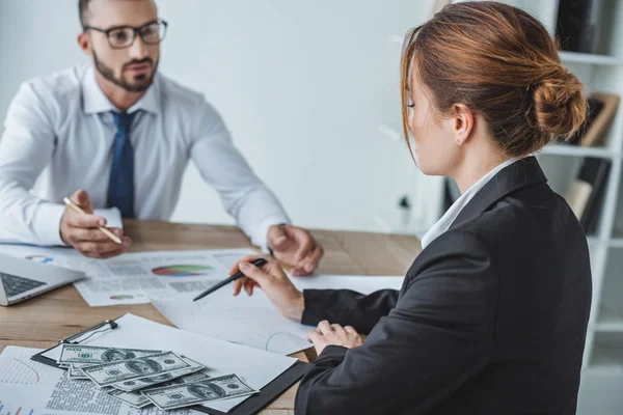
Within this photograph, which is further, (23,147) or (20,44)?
(20,44)

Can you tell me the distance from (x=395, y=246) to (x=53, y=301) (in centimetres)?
90

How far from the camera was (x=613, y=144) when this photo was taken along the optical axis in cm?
259

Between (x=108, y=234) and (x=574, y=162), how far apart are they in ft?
6.58

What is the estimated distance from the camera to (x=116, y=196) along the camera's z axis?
6.58 feet

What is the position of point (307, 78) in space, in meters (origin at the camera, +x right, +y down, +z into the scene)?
(-0.02, -0.62, 3.24)

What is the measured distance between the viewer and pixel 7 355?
95cm

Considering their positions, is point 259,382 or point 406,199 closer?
point 259,382

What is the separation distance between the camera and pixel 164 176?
2215mm

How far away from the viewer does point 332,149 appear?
11.0 ft

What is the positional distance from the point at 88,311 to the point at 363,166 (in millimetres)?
2338

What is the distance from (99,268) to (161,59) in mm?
1910

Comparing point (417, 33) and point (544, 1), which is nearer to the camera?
point (417, 33)

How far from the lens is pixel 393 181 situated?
341 cm

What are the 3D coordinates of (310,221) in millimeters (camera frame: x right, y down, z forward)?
(-3, 71, 3428)

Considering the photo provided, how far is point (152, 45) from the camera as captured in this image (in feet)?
6.81

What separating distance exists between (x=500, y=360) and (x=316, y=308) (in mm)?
459

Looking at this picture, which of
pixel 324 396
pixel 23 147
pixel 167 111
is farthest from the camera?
pixel 167 111

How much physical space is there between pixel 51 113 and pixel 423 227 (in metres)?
1.68

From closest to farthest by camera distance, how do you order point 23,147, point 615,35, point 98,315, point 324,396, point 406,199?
point 324,396, point 98,315, point 23,147, point 615,35, point 406,199

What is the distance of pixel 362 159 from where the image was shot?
3.37 metres

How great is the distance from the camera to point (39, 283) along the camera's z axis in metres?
1.25

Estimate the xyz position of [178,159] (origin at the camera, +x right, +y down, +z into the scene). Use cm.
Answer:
(-44, -16, 223)
